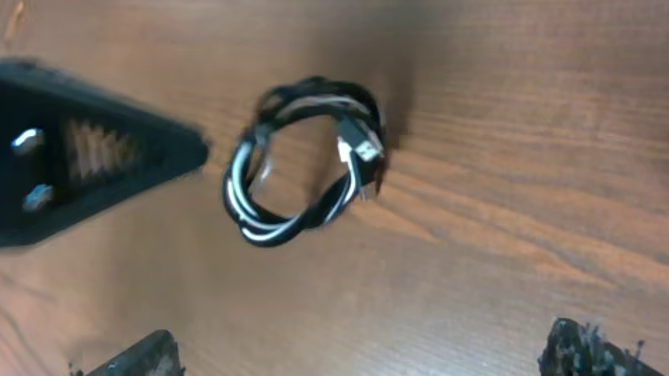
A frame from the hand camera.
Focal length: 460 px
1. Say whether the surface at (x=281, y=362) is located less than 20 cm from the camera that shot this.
No
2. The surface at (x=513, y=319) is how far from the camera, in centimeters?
27.0 cm.
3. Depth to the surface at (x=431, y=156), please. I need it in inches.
Around 13.0 in.
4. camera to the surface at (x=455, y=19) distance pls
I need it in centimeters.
The camera is 34.9 cm from the surface at (x=455, y=19).
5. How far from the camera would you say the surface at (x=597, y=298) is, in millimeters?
I'd say 250 mm.
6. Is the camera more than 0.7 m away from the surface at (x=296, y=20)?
No
